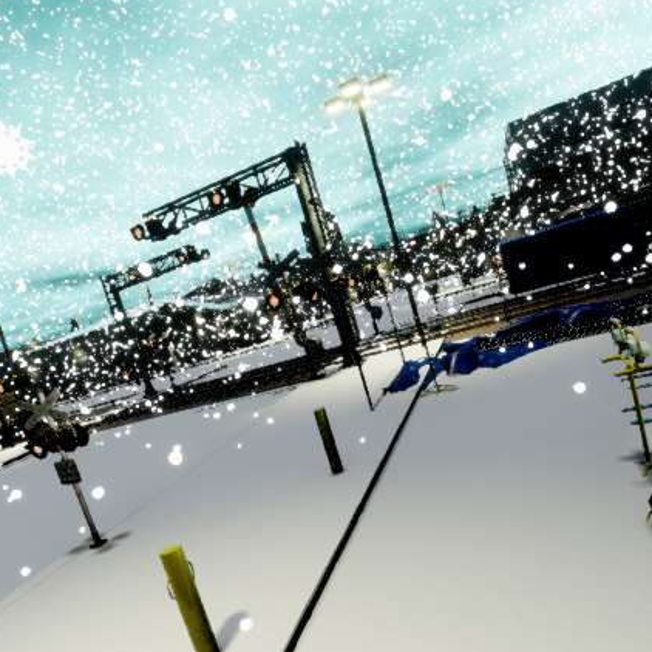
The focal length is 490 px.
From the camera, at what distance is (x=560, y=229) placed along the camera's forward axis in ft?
56.8

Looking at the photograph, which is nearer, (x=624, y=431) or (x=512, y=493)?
(x=512, y=493)

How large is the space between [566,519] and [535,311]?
1549cm

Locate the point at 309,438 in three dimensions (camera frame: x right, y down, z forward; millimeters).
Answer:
(-383, 2623, 11171)

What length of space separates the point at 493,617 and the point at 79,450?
21.3m

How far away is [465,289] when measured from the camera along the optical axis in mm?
48115

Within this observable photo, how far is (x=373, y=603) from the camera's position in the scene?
15.6ft

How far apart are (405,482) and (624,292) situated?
1480 cm

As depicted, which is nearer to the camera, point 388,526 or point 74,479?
point 388,526

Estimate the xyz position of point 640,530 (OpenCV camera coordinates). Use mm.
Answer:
(3099, 2037, 4775)

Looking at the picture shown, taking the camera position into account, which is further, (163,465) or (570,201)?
(570,201)

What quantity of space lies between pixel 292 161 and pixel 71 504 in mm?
14397

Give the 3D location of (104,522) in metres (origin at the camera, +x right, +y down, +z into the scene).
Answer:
(-4.79, 4.27, 10.13)

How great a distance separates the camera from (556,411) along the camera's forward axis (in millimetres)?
8754

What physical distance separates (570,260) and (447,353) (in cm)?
519

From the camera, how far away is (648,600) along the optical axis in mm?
3843

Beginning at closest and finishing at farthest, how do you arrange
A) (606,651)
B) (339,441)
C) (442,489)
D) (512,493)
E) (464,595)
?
(606,651) → (464,595) → (512,493) → (442,489) → (339,441)

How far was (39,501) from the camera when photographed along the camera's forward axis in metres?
13.8

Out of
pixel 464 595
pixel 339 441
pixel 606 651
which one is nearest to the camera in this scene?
pixel 606 651

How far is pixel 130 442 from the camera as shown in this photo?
1929 centimetres

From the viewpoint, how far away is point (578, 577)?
4.33 metres

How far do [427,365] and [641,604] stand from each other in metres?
12.0

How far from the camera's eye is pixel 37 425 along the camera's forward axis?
1464 inches
